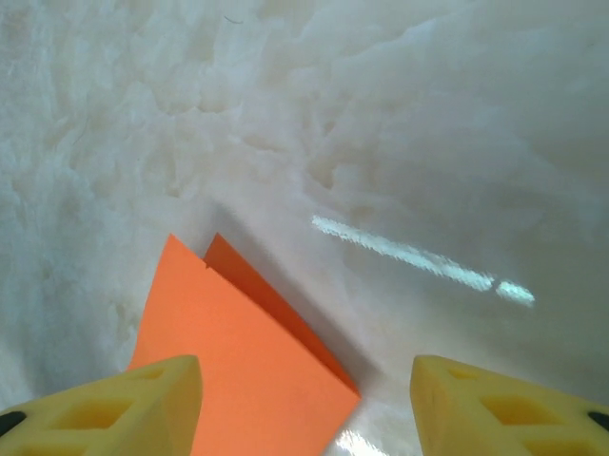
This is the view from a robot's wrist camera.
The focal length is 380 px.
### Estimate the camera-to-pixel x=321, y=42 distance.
14.5 cm

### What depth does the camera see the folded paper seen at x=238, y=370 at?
14.9 cm

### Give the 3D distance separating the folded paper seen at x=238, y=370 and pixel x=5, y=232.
26.8 cm

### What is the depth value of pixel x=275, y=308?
14.7 cm

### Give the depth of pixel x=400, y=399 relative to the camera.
12.1 cm

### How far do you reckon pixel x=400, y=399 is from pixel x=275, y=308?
5.5 cm

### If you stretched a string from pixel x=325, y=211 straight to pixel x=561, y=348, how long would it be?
8.3 cm

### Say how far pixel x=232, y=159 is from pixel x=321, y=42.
6.1 cm

